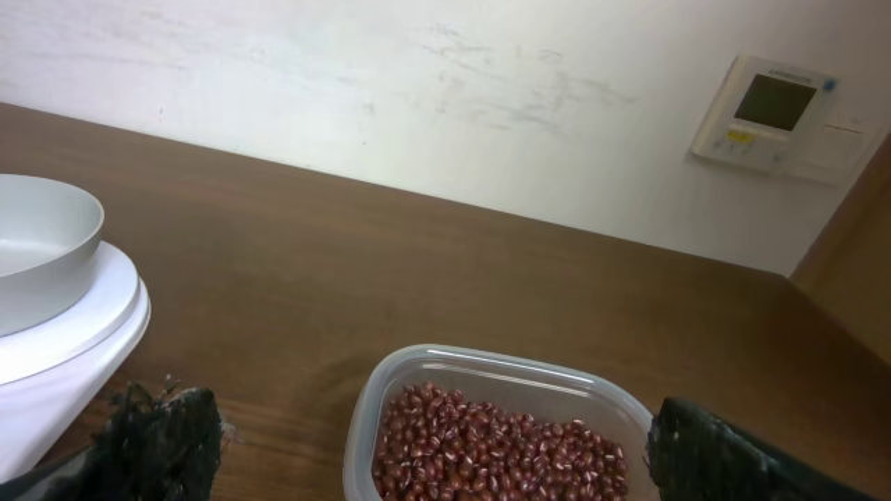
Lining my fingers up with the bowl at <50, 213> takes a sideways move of 26 cm left.
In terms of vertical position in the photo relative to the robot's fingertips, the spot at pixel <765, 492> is further down.
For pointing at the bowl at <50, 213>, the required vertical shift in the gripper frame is down.
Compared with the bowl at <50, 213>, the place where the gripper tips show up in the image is lower.
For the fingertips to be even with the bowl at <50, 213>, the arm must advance 20 cm.
